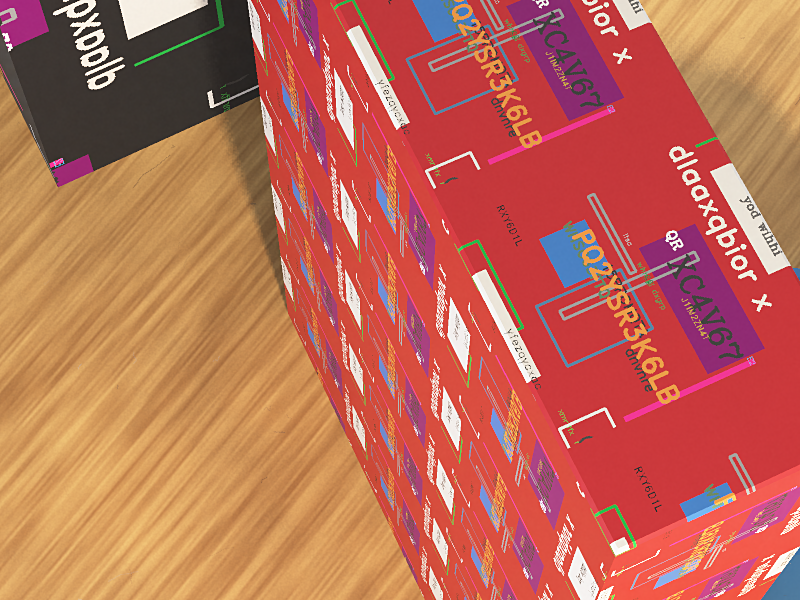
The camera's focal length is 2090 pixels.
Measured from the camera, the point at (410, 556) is 66.8 cm away.
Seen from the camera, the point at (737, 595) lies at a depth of 48.4 cm.
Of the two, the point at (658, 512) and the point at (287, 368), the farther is the point at (287, 368).
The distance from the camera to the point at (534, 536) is 44.1 cm.
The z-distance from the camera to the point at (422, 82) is 40.4 cm.
